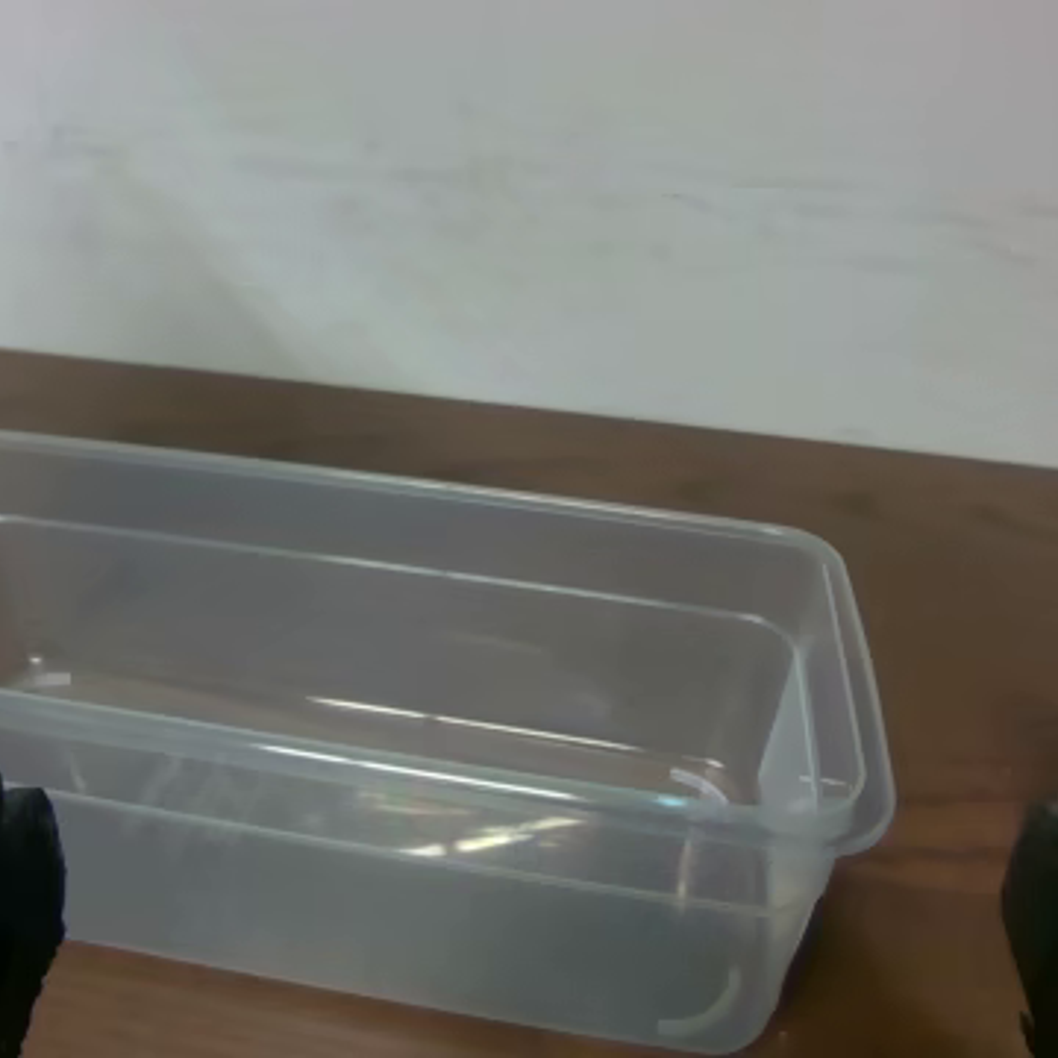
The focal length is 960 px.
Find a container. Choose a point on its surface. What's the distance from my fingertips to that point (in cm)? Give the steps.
Where the fingertips would meet: pixel (530, 875), depth: about 9.5 cm
Container: pixel (445, 736), depth: about 35.4 cm
Ahead = object depth - fingertip depth = 35.4 - 9.5 = 25.9 cm
Right of the fingertips: about -3.2 cm
Down from the fingertips: about 4.4 cm
Straight-line distance = sqrt(ahead^2 + right^2 + down^2) = sqrt(25.9^2 + (-3.2)^2 + 4.4^2) = 26.5 cm
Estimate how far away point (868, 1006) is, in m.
0.269
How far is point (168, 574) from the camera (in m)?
0.344
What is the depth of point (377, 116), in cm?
55.4
